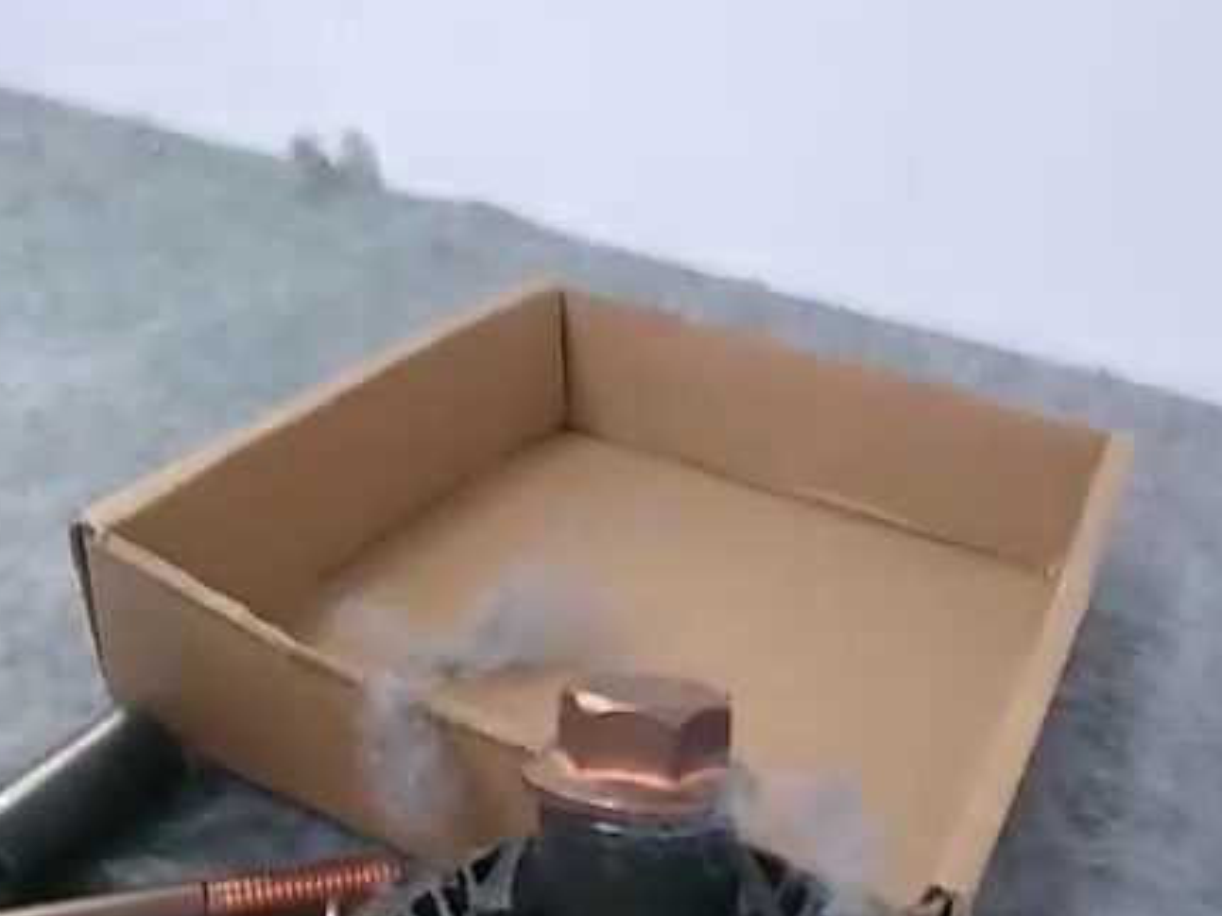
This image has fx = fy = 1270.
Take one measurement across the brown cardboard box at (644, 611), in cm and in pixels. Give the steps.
Actual size ≈ 15.5 cm
Edges: (142, 482), (1043, 714)
Apparent size = √((1043 - 142)² + (714 - 482)²) = 930 px
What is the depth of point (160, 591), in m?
0.201
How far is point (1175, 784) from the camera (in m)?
0.245
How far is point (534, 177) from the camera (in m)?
0.457
